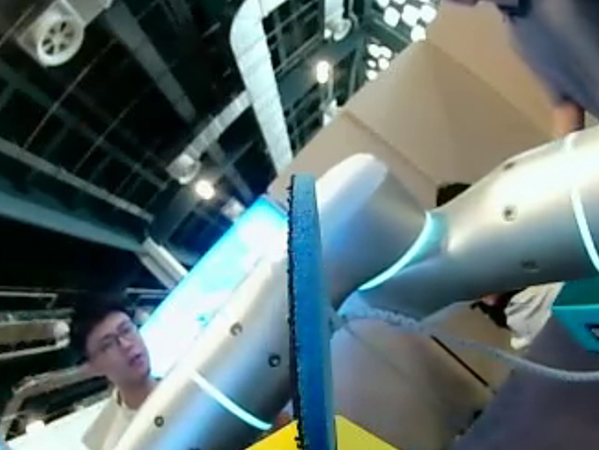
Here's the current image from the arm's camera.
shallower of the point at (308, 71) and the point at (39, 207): point at (39, 207)
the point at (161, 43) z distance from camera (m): 5.42
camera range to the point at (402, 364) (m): 1.94
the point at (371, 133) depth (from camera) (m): 2.12
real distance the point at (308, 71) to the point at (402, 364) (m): 6.66
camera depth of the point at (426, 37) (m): 2.18
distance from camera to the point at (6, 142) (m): 4.44
